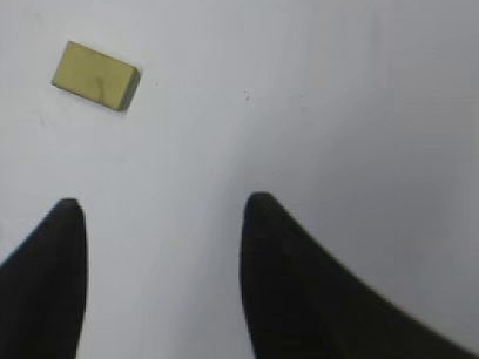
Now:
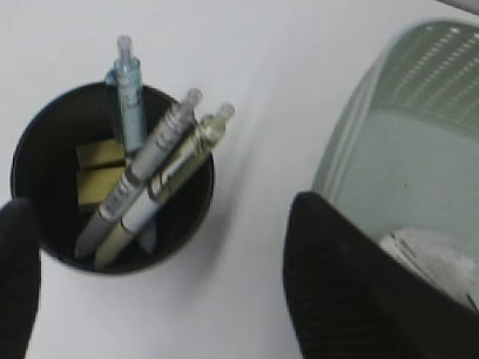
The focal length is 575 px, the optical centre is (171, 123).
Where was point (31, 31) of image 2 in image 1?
out of view
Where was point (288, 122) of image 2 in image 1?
out of view
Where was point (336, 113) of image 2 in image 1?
out of view
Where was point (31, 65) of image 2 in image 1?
out of view
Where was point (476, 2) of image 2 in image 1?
out of view
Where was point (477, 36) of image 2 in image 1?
out of view
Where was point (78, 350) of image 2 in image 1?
out of view
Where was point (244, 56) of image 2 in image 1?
out of view
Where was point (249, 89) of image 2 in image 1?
out of view
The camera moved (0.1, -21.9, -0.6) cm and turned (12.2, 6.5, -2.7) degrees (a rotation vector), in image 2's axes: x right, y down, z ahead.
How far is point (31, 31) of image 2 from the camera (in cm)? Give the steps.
In image 1: out of view, so can't triangulate
Depth by eye ≈ 34.7 cm
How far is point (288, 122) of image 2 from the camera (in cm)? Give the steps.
In image 1: out of view, so can't triangulate
Depth by eye ≈ 34.5 cm
